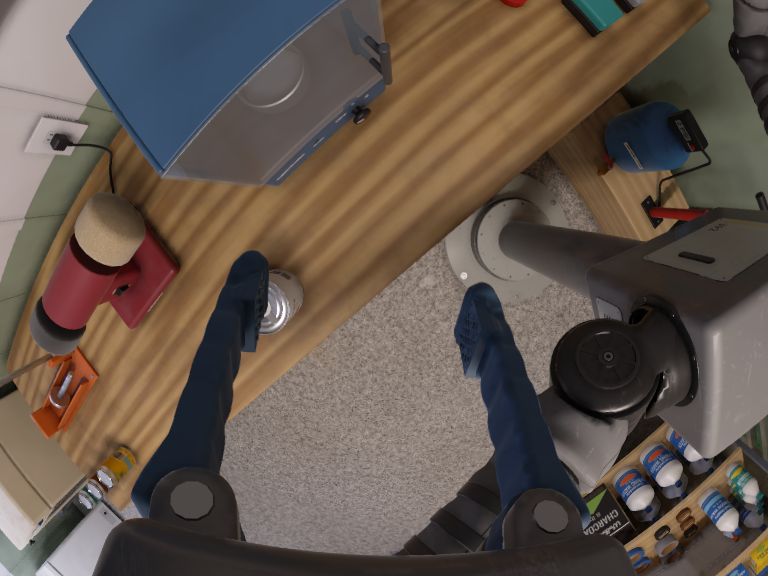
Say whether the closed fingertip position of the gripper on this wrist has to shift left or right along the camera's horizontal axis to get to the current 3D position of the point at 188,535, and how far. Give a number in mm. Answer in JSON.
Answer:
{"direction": "left", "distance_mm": 23}

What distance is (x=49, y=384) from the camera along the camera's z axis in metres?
0.77

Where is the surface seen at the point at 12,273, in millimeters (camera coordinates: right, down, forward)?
(-945, -37, 611)

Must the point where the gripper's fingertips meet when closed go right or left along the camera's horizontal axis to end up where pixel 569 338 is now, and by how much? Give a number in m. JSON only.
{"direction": "right", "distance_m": 0.188}

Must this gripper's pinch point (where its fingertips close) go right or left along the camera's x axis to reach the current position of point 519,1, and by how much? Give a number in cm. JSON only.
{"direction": "right", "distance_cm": 26.0}

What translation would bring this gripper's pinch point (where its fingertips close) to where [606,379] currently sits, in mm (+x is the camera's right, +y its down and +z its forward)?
(204, 76, 105)

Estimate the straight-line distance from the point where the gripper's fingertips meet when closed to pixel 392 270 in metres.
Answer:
0.48

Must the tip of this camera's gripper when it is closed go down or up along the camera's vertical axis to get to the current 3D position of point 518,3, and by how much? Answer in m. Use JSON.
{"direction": "up", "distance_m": 0.532}

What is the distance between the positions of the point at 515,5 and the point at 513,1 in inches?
0.48

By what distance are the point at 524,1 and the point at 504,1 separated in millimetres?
38

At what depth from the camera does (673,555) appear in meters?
1.01

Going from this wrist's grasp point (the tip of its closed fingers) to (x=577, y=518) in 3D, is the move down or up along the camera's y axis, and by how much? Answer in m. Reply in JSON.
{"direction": "down", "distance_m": 0.048}

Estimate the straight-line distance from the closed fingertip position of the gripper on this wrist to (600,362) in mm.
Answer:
242

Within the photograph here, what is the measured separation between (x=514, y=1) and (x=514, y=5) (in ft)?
0.04

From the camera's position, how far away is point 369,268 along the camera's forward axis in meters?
0.66

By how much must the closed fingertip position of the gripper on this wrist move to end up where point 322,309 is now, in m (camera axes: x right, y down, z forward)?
(-0.104, 0.035, 0.500)

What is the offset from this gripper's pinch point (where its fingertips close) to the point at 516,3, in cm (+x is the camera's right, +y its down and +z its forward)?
(25.4, -53.2, 34.3)

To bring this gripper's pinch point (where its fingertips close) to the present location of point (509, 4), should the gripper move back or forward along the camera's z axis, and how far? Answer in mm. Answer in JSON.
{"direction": "forward", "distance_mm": 353}

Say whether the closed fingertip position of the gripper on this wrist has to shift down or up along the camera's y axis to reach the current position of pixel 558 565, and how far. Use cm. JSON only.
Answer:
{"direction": "down", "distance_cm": 4.4}

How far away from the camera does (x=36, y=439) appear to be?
32.90 inches
